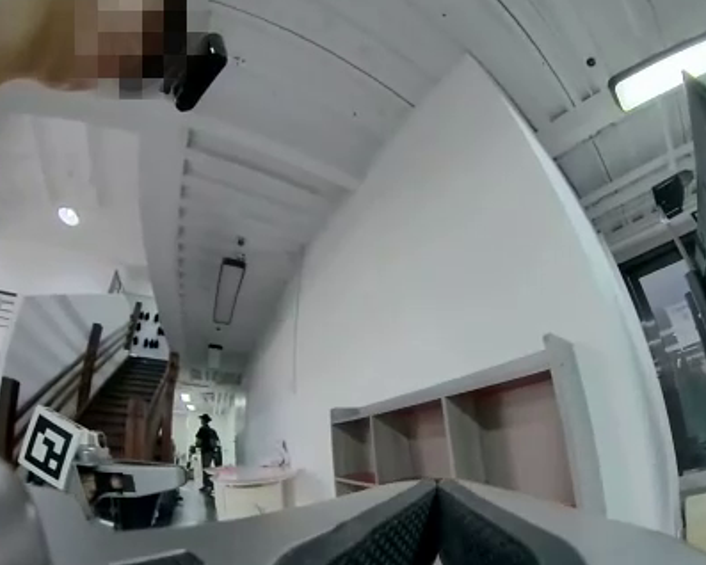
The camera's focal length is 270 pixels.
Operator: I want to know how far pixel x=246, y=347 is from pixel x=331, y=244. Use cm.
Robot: 329 centimeters
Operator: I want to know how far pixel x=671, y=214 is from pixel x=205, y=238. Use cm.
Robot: 313 centimeters
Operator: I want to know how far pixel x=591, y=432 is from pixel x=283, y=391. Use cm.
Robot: 225 centimeters
